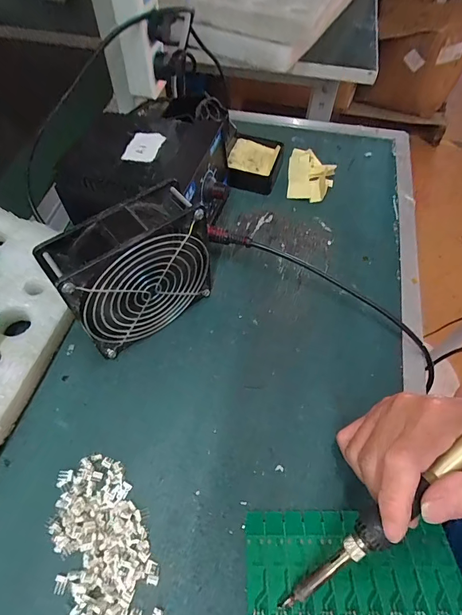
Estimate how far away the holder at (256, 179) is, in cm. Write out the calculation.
Endpoints: (261, 138), (248, 191)
Real size ≈ 6.8 cm
Apparent size = √((261 - 248)² + (191 - 138)²) = 55 px
Focal length ≈ 370 px
Depth = focal length × real size / apparent size = 370 × 6.8 / 55 = 45.7 cm
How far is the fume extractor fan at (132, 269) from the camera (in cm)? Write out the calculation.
Endpoints: (61, 297), (205, 211)
Real size ≈ 14.0 cm
Apparent size = √((205 - 61)² + (297 - 211)²) = 168 px
Depth = focal length × real size / apparent size = 370 × 14.0 / 168 = 30.8 cm
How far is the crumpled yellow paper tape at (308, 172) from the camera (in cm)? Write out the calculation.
Endpoints: (310, 149), (311, 203)
Real size ≈ 6.5 cm
Apparent size = √((311 - 310)² + (203 - 149)²) = 54 px
Depth = focal length × real size / apparent size = 370 × 6.5 / 54 = 44.5 cm
